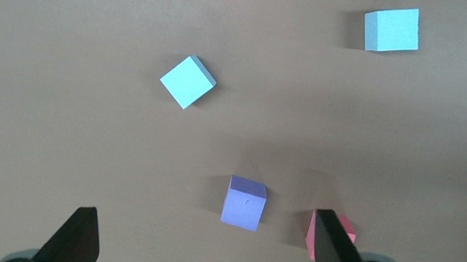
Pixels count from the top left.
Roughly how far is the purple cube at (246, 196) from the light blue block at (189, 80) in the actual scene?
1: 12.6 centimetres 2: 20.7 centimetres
2
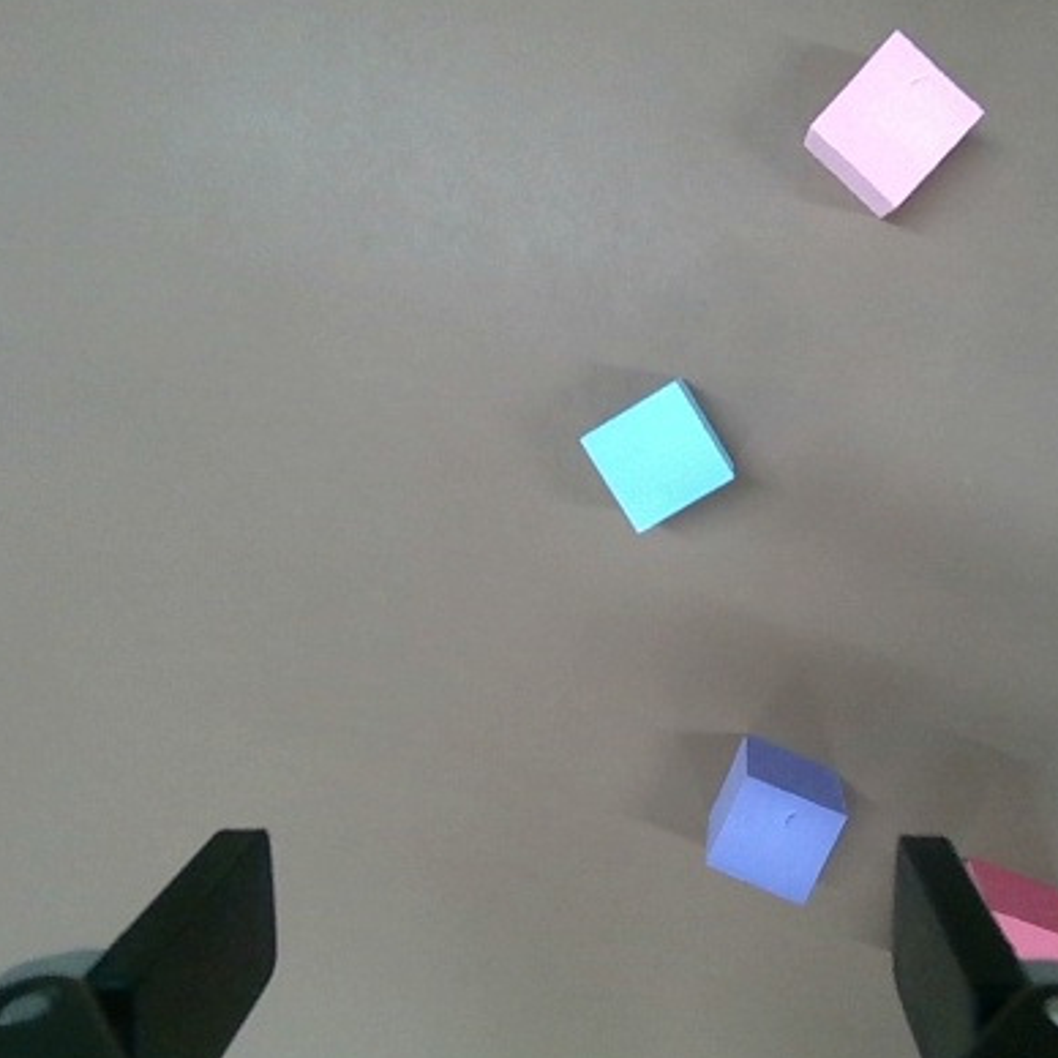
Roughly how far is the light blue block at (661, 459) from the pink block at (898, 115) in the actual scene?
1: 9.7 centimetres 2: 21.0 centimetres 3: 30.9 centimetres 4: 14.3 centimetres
2
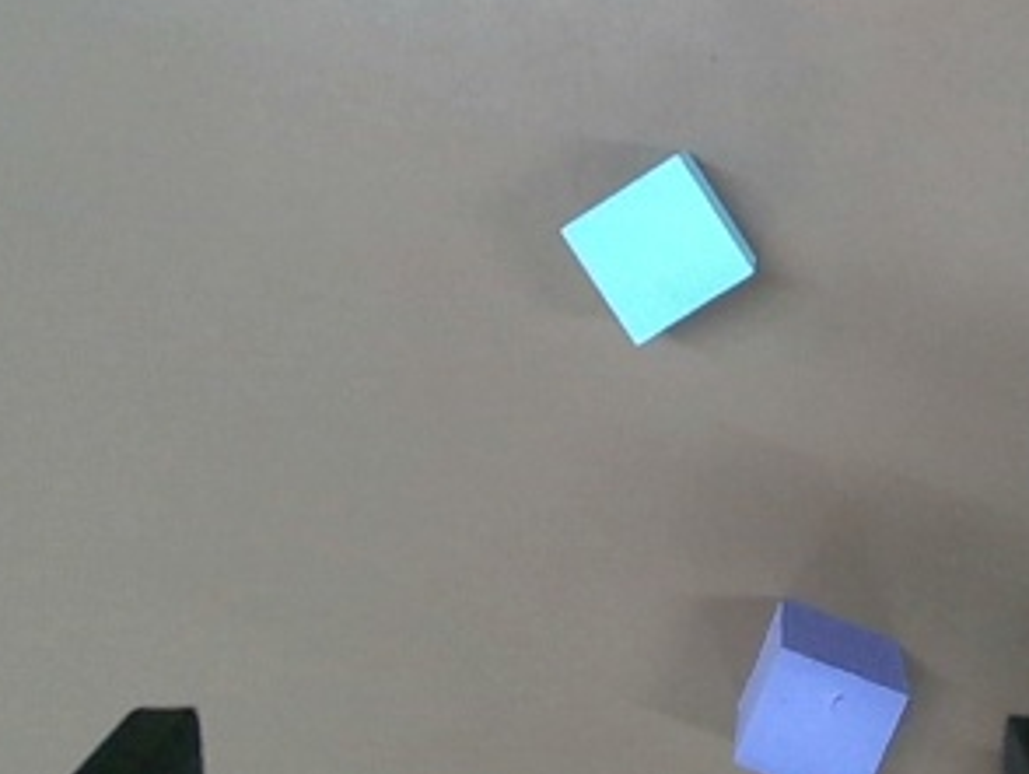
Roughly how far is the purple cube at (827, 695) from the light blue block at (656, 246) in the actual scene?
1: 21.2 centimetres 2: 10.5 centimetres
1
